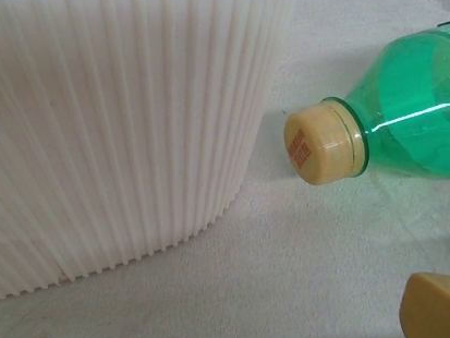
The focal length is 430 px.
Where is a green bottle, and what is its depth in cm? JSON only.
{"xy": [449, 105], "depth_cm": 15.1}
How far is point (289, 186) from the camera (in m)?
0.191
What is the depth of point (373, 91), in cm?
16.4
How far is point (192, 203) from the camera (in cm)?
14.9
